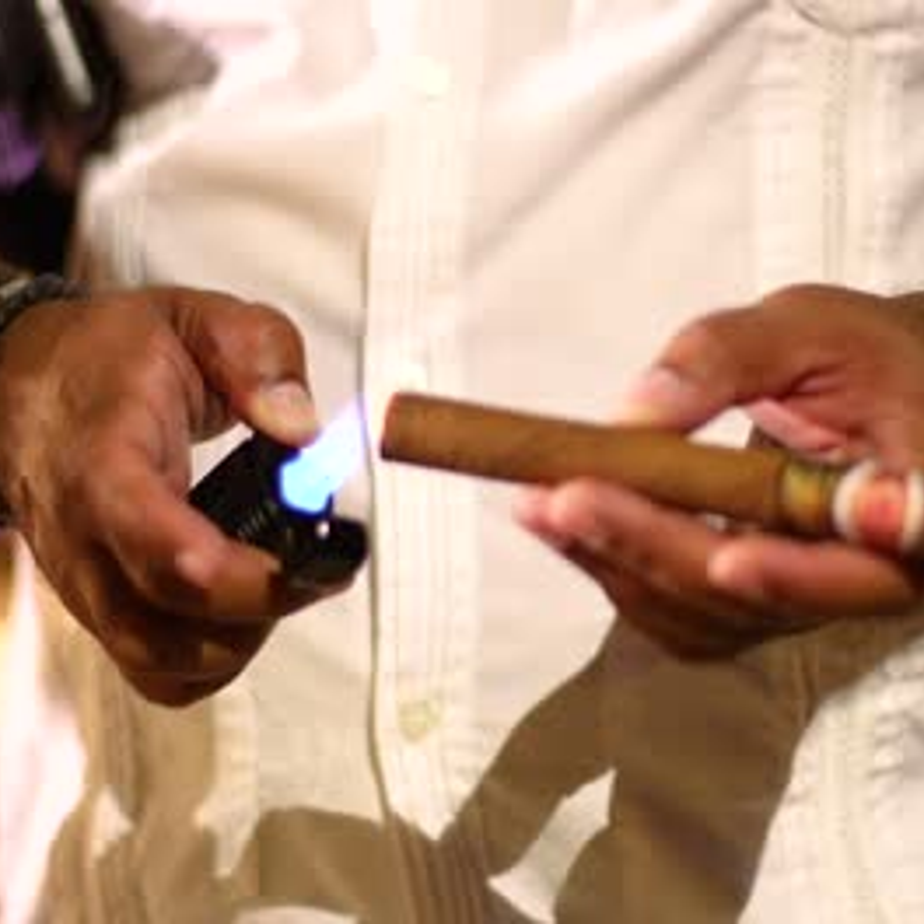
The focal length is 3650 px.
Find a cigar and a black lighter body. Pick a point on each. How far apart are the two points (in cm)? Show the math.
Cigar: at (705, 477), depth: about 83.5 cm
Black lighter body: at (281, 523), depth: about 87.8 cm
Difference in the image plane: about 10.0 cm
Depth difference = 87.8 - 83.5 = 4.3 cm
Total distance = sqrt(difference in the image plane^2 + depth difference^2) = sqrt(10.0^2 + 4.3^2) = 10.9 cm
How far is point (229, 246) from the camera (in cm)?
107.3
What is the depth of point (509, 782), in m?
1.03
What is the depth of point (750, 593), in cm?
83.5
